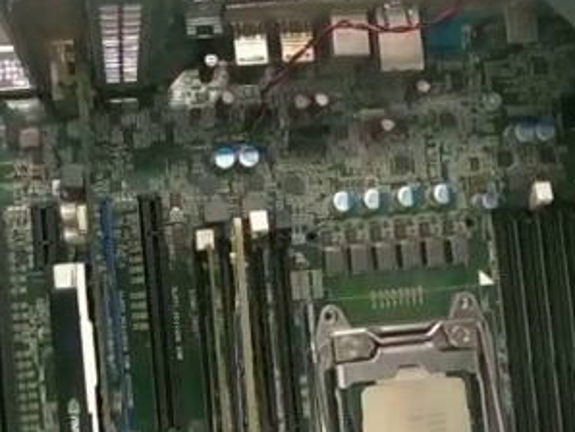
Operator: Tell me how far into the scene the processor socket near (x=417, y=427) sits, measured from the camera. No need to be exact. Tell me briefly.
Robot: The processor socket near (x=417, y=427) has a depth from the camera of 30 centimeters.
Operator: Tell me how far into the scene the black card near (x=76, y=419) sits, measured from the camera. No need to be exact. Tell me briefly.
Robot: The black card near (x=76, y=419) has a depth from the camera of 22 centimeters.
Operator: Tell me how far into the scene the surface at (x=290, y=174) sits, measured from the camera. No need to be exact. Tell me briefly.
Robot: The surface at (x=290, y=174) has a depth from the camera of 31 centimeters.
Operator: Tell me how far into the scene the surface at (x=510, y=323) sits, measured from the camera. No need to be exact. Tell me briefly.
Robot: The surface at (x=510, y=323) has a depth from the camera of 32 centimeters.
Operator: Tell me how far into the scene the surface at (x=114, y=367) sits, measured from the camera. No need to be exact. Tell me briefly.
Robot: The surface at (x=114, y=367) has a depth from the camera of 29 centimeters.
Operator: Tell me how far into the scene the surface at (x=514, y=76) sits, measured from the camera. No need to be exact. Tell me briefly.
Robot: The surface at (x=514, y=76) has a depth from the camera of 33 centimeters.
